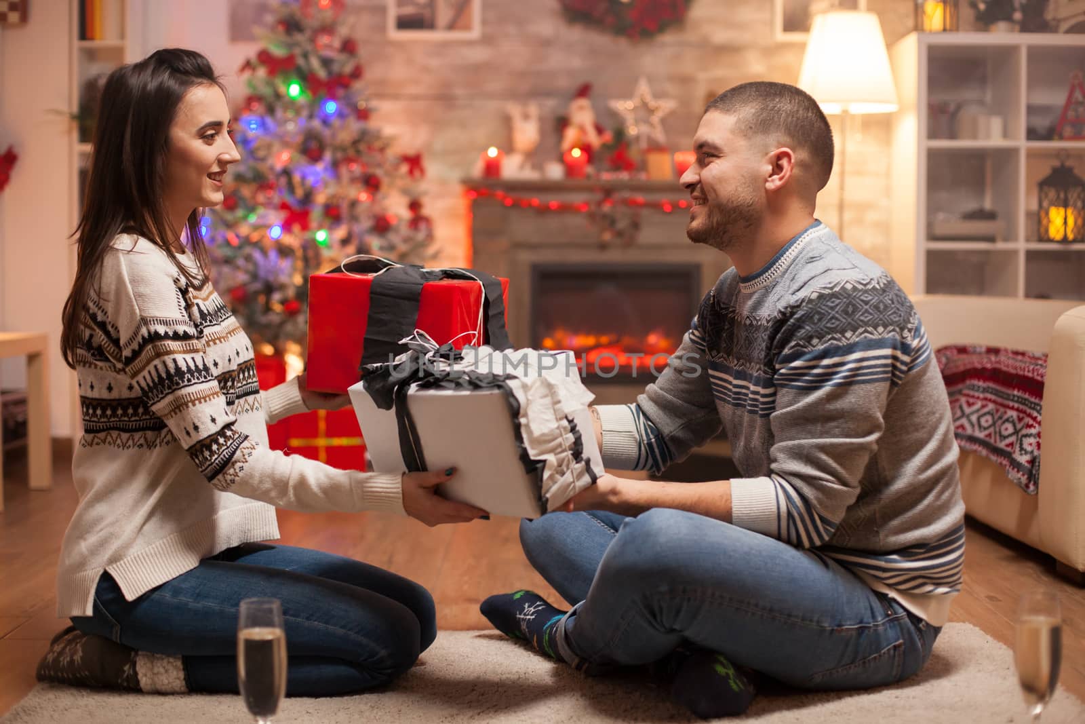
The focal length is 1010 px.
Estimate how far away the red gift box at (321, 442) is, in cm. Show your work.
Endpoints: (287, 440), (363, 440)
Physical size ≈ 27.5 cm
Size in the image = 363 − 287 = 76 px
Distance from the camera = focal length × physical size ÷ size in the image = 1010 × 27.5 ÷ 76 = 365.5 cm
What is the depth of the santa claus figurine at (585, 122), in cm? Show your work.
Endpoints: (590, 83), (590, 162)
Physical size ≈ 37.4 cm
Size in the image = 162 − 83 = 79 px
Distance from the camera = focal length × physical size ÷ size in the image = 1010 × 37.4 ÷ 79 = 478.2 cm
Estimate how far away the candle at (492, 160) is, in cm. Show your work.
Endpoints: (492, 146), (492, 178)
Physical size ≈ 15.1 cm
Size in the image = 178 − 146 = 32 px
Distance from the camera = focal length × physical size ÷ size in the image = 1010 × 15.1 ÷ 32 = 476.6 cm
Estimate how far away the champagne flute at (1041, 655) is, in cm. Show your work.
Endpoints: (1037, 590), (1037, 721)
Physical size ≈ 14.5 cm
Size in the image = 721 − 590 = 131 px
Distance from the camera = focal length × physical size ÷ size in the image = 1010 × 14.5 ÷ 131 = 111.8 cm
